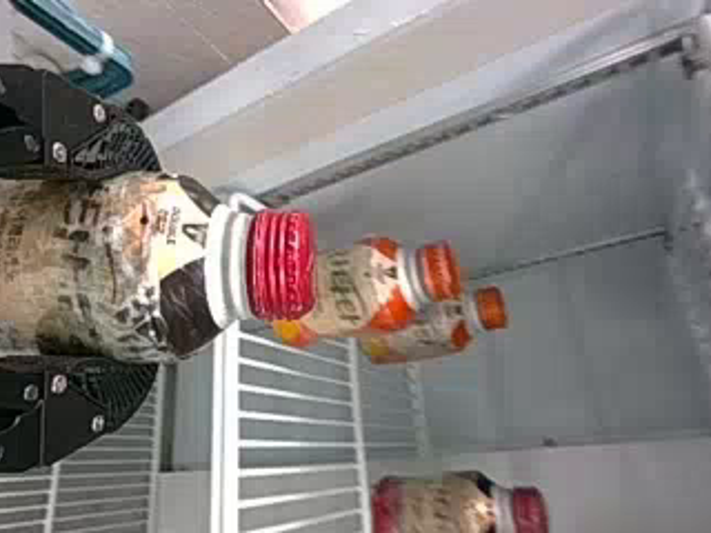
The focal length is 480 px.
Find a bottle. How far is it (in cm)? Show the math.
Location: (109, 269)
Opposite edges: (114, 178), (114, 356)
Apparent size = 356 - 178 = 178 px
Physical size: about 5.7 cm
Depth = focal length * physical size / apparent size = 480 * 5.7 / 178 = 15.4 cm
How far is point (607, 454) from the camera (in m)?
0.457
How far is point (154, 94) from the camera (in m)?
1.300
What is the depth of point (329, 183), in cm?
36.3
